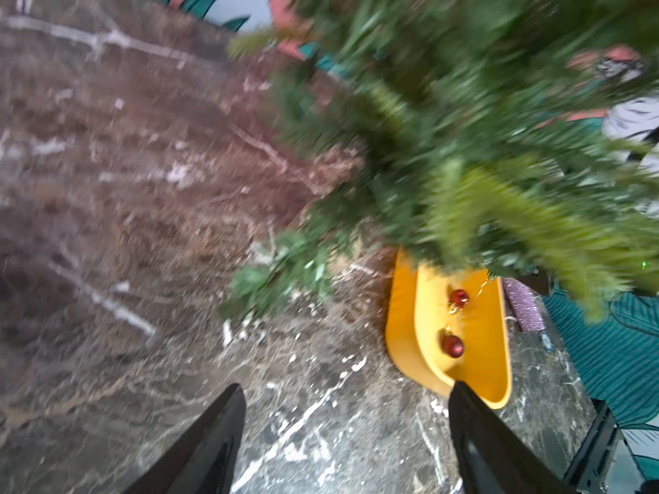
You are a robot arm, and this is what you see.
(1) Is the small red ball near (452, 345) less than 50 centimetres away from the gripper tips or not? (yes/no)
Solution: Yes
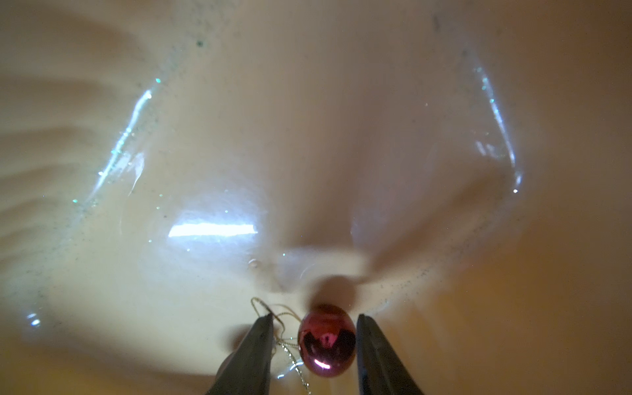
(2) Is the red ball less than 2 centimetres away from the gripper tips or not? (yes/no)
Solution: Yes
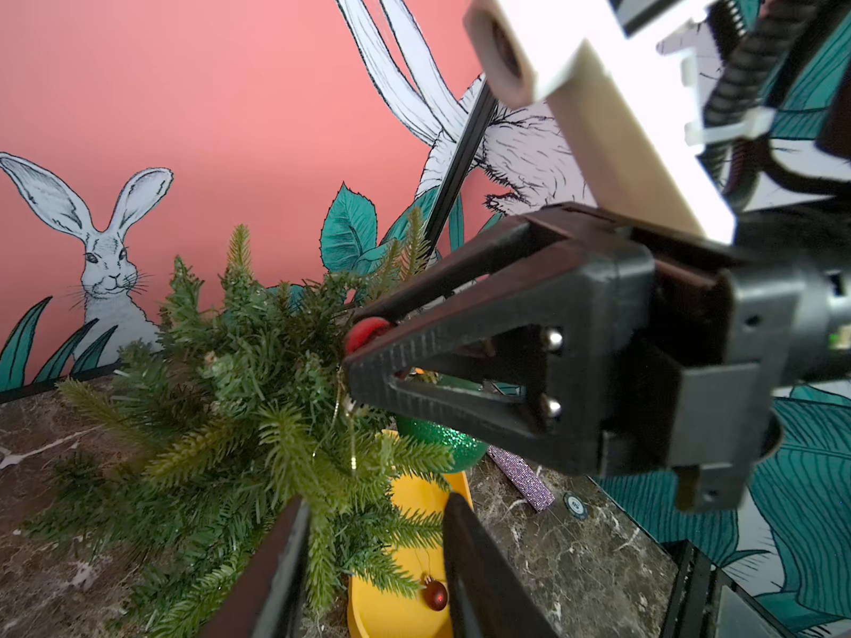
(3) Is the small red ball near (434, 594) less than 75 centimetres away from the gripper tips or not? (yes/no)
Solution: Yes
